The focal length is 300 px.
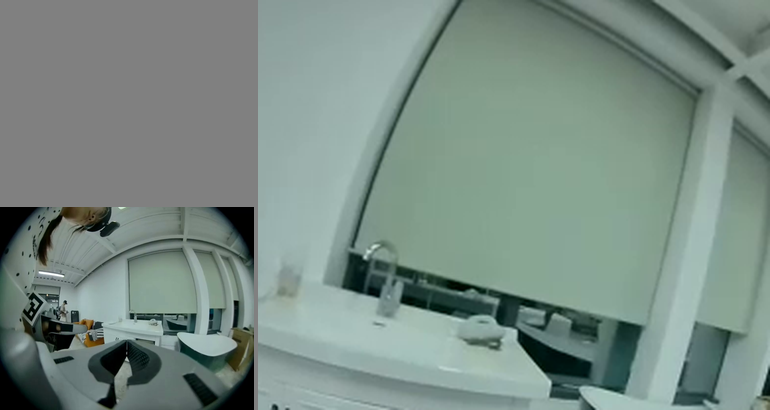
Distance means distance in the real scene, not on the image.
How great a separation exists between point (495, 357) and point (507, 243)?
602 millimetres

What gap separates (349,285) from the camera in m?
1.26

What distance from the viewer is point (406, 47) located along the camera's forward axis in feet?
4.04

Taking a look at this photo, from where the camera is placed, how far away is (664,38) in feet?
5.14

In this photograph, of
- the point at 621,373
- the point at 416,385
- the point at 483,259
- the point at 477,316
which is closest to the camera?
the point at 416,385

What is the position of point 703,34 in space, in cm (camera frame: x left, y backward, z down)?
(-106.2, -151.0, -109.7)

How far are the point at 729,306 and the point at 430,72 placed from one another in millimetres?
2308

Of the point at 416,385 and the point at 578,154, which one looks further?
the point at 578,154

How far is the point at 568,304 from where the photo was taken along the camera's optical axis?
1390 mm

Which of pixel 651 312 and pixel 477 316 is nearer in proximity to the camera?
pixel 477 316

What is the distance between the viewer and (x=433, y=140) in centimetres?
137.6

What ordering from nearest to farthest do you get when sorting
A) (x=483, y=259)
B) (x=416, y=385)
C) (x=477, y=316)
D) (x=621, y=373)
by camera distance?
(x=416, y=385)
(x=477, y=316)
(x=483, y=259)
(x=621, y=373)

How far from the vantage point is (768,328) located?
1507 millimetres

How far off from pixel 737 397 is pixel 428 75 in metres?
2.84

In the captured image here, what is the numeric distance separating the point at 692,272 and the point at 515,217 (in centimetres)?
101.2

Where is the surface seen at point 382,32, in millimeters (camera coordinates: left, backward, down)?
(563, -1219, -733)

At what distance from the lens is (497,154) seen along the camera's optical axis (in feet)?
4.68

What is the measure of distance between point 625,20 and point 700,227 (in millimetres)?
1277

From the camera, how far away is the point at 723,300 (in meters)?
1.63

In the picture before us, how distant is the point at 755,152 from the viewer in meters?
1.90

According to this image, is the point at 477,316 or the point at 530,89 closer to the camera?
the point at 477,316

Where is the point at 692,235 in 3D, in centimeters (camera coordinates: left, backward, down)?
(-97.4, -144.3, 13.6)

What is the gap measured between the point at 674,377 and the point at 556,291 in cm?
85.3
